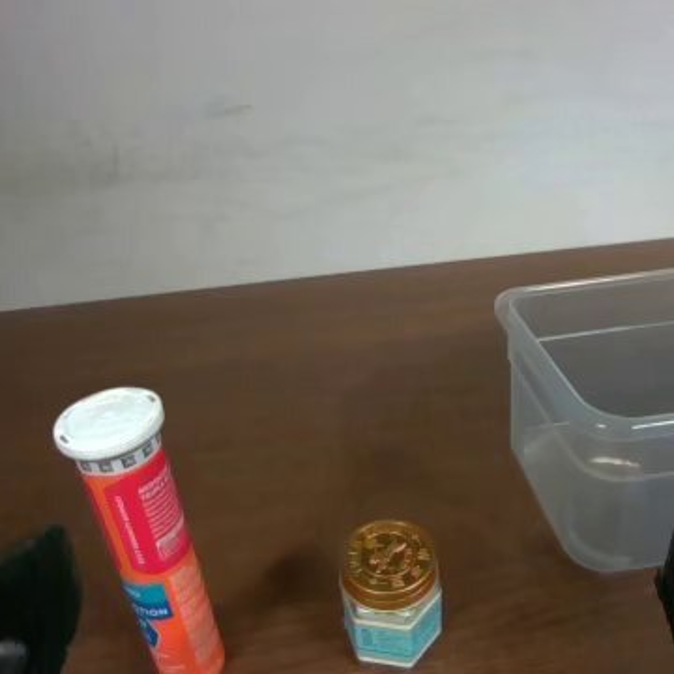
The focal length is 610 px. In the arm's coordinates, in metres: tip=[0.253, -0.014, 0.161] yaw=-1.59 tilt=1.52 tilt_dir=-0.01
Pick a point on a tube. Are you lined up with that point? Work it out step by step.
Tube: pixel (141, 534)
Going straight down, the gripper lands: below the picture
Error right in the picture ~ -0.085 m
Error up in the picture ~ 0.082 m
Picture right, in the arm's axes = (cos(yaw), sin(yaw)) = (cos(-1.59), sin(-1.59)) = (-0.019, -1.000)
Picture up, in the arm's axes = (-sin(yaw), cos(yaw)) = (1.000, -0.019)
Move = error right * picture right + error up * picture up = -0.085 * (-0.019, -1.000) + 0.082 * (1.000, -0.019) = (0.084, 0.083) m
New position = tip + move = (0.253, -0.014) + (0.084, 0.083) = (0.337, 0.069) m
Distance to move = sqrt(0.084**2 + 0.083**2) = 0.118 m
Lined up (within 0.02 m)? 0.118 >= 0.02, so no
